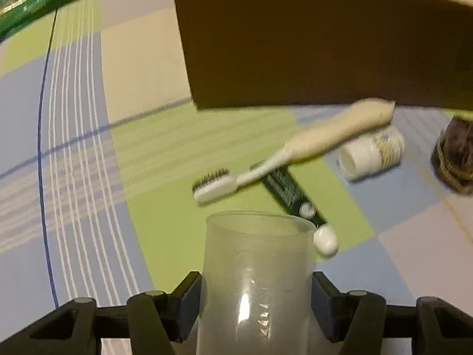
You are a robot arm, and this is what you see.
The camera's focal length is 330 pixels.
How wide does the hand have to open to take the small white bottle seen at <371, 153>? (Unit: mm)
28
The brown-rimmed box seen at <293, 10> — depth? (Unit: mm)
182
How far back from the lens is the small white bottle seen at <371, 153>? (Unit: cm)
21.7
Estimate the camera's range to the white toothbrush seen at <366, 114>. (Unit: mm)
241
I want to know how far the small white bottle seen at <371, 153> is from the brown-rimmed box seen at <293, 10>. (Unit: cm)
10.9
